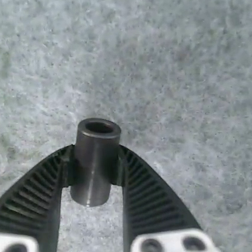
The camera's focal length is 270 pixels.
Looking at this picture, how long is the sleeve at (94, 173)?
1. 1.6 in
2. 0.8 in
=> 1
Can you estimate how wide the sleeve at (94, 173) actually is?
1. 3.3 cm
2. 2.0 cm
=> 2
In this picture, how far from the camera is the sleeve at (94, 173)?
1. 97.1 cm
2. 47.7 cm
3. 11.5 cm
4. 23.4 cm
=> 3
